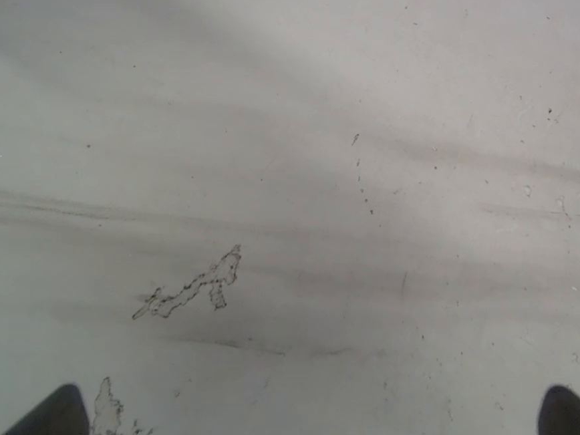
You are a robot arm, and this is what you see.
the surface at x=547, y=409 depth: 9.5 cm.
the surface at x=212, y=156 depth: 21.7 cm.
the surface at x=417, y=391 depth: 19.0 cm.
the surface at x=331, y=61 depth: 25.1 cm.
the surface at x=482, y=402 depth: 19.2 cm.
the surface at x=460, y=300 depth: 20.7 cm.
